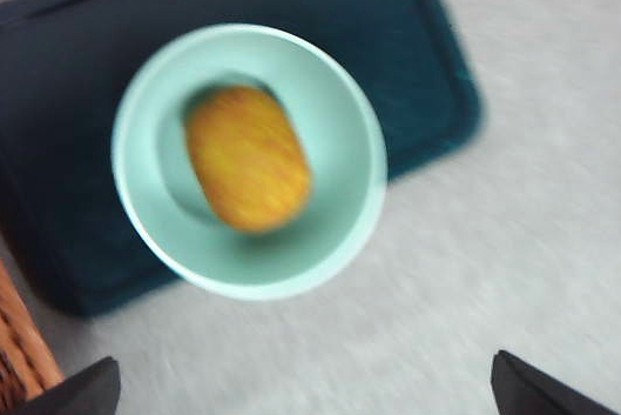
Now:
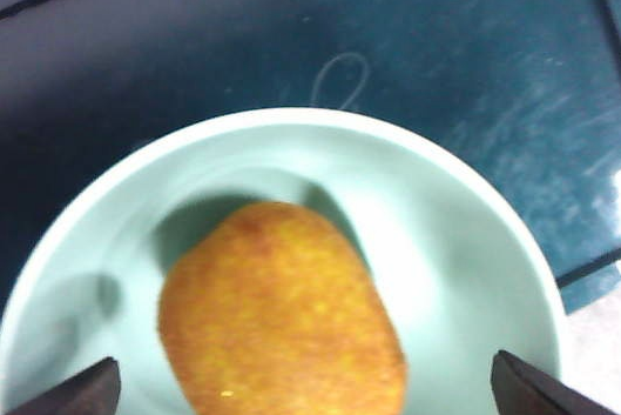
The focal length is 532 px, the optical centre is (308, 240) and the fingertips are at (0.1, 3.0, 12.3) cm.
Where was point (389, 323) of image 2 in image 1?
[299, 146]
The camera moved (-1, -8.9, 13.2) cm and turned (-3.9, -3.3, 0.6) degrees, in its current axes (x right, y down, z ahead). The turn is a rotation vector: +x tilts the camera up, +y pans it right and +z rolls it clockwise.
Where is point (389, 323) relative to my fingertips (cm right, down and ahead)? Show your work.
Same point in image 1: (299, 146)
Lens distortion: small
Without the rotation = (299, 146) rotated by (3.9, 3.3, -0.6) degrees = (329, 108)
Shift in y = 108 - 323 = -215 px
Pixels from centre = 108 - 240 = -132 px
Depth = (focal length * move down - pixels from centre * move ahead) / shift = (532 * (-8.9) - (-132) * 13.2) / (-215) = (-4734.8 - (-1742.4)) / (-215) = -2992.4 / (-215) = 13.9 cm
Right of the camera = (x - centre x) * depth / focal length = (389 - 308) * 13.9 / 532 = 2.1 cm
Down from the camera = (y - centre y) * depth / focal length = (323 - 240) * 13.9 / 532 = 2.2 cm
From the fingertips = (right, down, depth) - fingertips = (2.1, 2.2, 13.9) - (0.1, 3.0, 12.3) = (2.0, -0.8, 1.6) cm
Between the fingers? no
